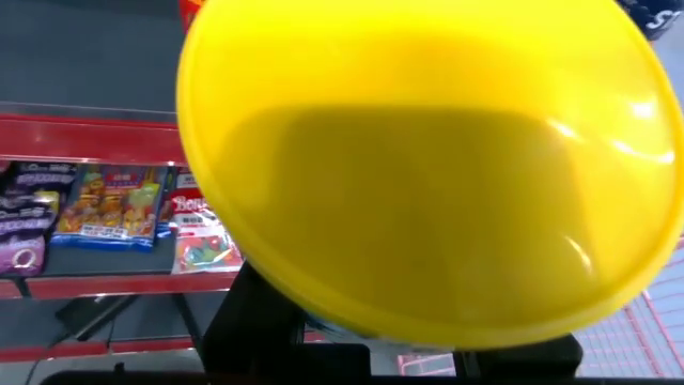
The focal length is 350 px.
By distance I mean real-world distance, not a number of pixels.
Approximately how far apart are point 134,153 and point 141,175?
1.449 ft

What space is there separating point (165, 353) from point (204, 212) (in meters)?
0.56

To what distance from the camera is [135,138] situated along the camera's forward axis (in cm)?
30.6

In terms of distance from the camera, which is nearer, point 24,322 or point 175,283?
point 175,283

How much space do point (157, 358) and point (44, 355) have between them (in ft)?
0.87

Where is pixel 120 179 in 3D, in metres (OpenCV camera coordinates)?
(-0.427, -0.031, 0.686)

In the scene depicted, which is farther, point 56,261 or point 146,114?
point 56,261

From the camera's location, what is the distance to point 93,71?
32.2 centimetres

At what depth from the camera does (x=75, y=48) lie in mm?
334

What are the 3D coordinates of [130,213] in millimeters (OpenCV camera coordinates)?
(-392, 35, 662)

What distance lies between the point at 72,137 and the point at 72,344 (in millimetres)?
891

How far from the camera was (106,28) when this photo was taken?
356 millimetres

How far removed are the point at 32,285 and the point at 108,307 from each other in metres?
0.36

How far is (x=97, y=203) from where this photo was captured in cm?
65.6

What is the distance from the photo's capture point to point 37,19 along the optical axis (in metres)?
0.35

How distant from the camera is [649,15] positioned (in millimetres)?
328

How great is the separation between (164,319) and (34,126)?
0.83 m

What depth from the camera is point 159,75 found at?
334 millimetres

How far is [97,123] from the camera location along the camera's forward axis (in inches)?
11.64

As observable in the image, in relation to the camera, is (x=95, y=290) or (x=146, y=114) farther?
(x=95, y=290)

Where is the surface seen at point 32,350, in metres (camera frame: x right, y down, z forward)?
(-0.773, 0.391, 0.894)

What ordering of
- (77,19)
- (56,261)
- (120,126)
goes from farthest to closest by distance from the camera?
(56,261) > (77,19) > (120,126)

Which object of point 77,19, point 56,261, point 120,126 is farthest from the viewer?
point 56,261
